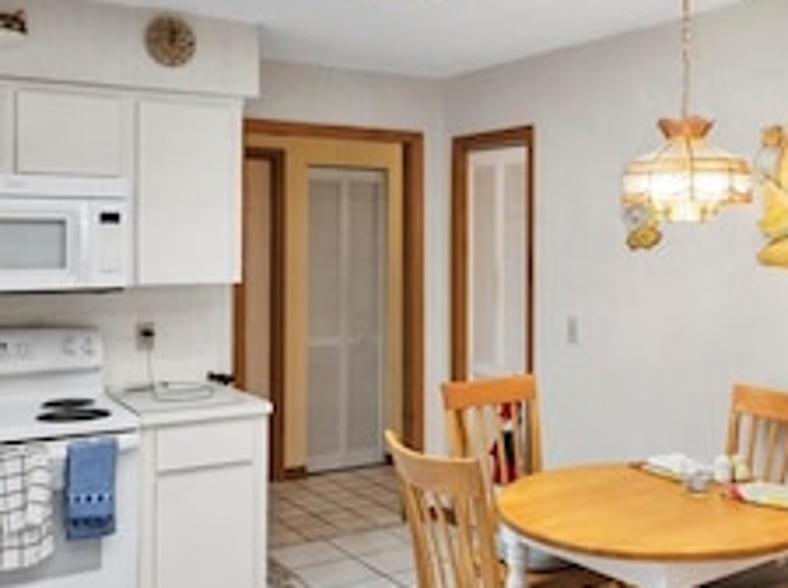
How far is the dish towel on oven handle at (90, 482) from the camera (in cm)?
330.1
